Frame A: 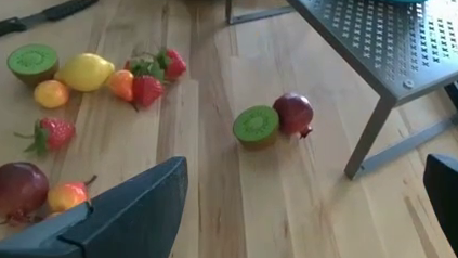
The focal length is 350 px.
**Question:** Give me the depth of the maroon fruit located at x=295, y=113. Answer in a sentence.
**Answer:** The camera depth at the maroon fruit located at x=295, y=113 is 387 mm.

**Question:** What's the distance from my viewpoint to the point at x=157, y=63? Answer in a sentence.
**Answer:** From the viewpoint of this photo, the point at x=157, y=63 is 436 mm away.

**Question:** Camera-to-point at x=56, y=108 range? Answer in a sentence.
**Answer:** The picture puts the point at x=56, y=108 at a depth of 418 mm.

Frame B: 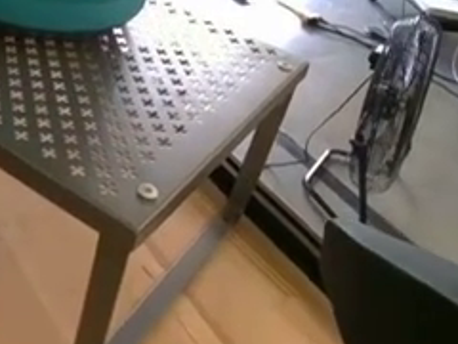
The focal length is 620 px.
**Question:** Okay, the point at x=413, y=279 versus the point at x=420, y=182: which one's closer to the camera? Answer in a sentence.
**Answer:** Comparing the point at x=413, y=279 with the point at x=420, y=182, the nearer to the camera is the point at x=413, y=279.

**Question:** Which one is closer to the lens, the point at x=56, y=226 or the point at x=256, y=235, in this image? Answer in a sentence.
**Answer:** In the comparison between the point at x=56, y=226 and the point at x=256, y=235, the closer to the camera is the point at x=56, y=226.

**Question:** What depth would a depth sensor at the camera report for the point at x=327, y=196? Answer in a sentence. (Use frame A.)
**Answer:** The distance between the lens and the point at x=327, y=196 is 366 mm.

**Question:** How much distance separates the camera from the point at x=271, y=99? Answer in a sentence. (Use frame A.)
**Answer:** From where the picture was taken, the point at x=271, y=99 is about 447 mm away.

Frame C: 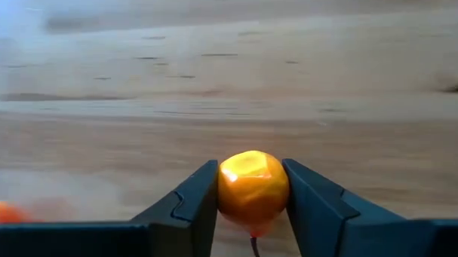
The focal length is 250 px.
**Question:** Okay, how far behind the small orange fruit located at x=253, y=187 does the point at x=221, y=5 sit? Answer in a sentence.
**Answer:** The camera's distance to the point at x=221, y=5 is greater than its distance to the small orange fruit located at x=253, y=187 by 63 mm.

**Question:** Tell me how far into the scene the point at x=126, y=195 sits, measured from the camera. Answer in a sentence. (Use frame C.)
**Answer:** The point at x=126, y=195 lies at roughly 132 mm from the camera.

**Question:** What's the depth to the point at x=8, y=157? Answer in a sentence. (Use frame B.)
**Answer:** Along the camera's viewing axis, the point at x=8, y=157 is 256 mm out.

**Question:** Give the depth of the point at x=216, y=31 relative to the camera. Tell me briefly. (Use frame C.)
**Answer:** The depth of the point at x=216, y=31 is 145 mm.

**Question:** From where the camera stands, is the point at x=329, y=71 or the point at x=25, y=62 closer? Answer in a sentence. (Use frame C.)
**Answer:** Of the point at x=329, y=71 and the point at x=25, y=62, the camera is closer to the point at x=329, y=71.

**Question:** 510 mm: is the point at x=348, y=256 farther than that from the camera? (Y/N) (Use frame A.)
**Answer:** N.

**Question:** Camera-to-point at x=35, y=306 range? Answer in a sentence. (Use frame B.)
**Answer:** The camera sees the point at x=35, y=306 at a depth of 360 mm.

